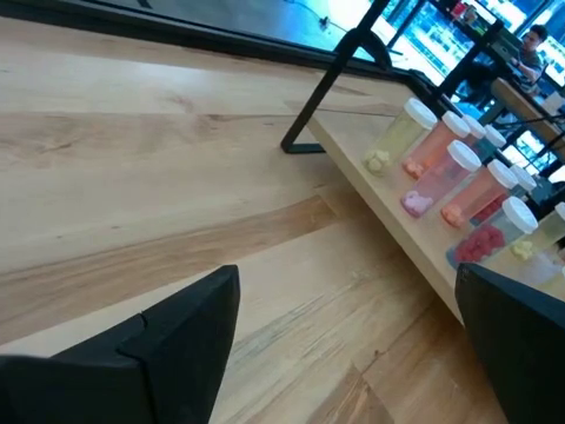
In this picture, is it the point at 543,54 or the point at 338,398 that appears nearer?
the point at 338,398

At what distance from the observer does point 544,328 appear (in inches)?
2.65

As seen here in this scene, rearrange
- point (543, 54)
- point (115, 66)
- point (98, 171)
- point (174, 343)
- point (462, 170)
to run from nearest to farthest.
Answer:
point (174, 343) → point (98, 171) → point (462, 170) → point (115, 66) → point (543, 54)

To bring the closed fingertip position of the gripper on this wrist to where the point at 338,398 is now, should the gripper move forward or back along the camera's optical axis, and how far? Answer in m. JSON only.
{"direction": "forward", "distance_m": 0.099}

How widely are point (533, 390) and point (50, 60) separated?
1.030 ft

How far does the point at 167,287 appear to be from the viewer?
0.20m

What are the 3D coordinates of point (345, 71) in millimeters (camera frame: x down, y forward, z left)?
(-208, 560, -94)

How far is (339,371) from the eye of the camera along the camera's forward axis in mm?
219

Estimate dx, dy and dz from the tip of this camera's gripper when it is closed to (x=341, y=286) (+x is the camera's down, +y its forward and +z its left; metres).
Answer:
(0.033, 0.158, -0.023)

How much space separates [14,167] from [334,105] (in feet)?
1.13

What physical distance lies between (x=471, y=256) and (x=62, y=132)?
11.04 inches

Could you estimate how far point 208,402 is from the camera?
8.6 cm

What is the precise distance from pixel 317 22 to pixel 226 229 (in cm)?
344.2

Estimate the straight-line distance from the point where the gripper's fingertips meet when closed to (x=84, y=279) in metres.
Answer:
0.14

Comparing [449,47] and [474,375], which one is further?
[449,47]

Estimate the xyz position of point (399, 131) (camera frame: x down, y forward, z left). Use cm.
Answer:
(-6.1, 28.3, -8.9)

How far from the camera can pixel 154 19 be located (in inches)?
13.24

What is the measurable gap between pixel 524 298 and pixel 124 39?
34.7cm

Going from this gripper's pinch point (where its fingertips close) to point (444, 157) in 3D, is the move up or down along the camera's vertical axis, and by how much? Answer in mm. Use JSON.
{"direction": "up", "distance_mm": 60}

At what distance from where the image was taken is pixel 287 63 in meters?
0.47

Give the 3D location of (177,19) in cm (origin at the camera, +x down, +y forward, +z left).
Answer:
(-17.5, 35.4, 9.5)

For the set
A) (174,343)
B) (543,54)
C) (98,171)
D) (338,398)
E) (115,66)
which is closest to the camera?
(174,343)

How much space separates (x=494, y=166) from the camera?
11.29 inches

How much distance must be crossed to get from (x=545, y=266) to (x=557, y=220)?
71 mm

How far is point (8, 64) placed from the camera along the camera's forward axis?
9.71 inches

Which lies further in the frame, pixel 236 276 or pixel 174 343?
pixel 236 276

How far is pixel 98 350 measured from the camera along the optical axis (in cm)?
6.3
